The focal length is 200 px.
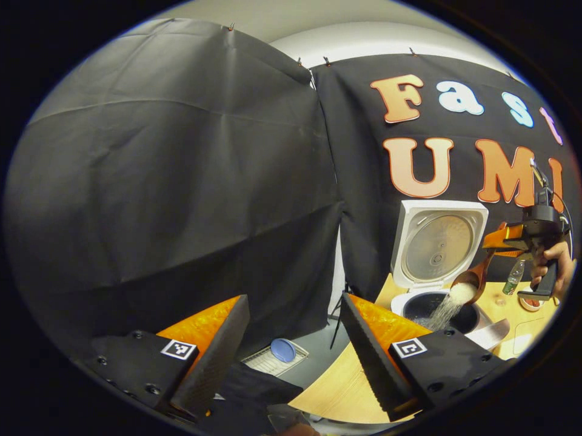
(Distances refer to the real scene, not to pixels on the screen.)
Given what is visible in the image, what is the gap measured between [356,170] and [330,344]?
4.471ft

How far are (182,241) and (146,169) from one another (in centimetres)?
18.9

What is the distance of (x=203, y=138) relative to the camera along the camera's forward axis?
0.394m

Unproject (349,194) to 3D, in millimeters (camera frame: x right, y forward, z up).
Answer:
(326, 1036, 148)

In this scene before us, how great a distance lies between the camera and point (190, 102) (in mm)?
340

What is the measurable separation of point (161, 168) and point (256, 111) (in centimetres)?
40.1

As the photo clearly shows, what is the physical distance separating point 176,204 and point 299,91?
0.925 metres

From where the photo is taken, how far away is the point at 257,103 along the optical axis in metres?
0.559

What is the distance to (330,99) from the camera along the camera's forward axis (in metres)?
0.954

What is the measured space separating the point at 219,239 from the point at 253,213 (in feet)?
0.449

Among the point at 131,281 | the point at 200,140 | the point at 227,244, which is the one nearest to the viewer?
the point at 131,281

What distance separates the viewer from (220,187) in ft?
1.455

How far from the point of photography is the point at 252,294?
23.01 inches

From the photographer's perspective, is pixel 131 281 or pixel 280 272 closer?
pixel 131 281

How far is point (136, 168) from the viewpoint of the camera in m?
0.269

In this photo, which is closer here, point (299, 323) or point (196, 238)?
point (196, 238)

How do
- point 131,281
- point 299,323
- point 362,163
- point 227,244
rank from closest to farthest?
1. point 131,281
2. point 227,244
3. point 362,163
4. point 299,323

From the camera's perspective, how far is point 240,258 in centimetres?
51.2

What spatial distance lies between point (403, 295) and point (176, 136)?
0.679 m

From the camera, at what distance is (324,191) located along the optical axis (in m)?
0.948

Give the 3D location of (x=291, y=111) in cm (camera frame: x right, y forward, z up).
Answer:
(0.1, 73.8, 53.4)

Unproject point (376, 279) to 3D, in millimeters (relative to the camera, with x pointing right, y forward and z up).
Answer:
(521, 1049, -426)
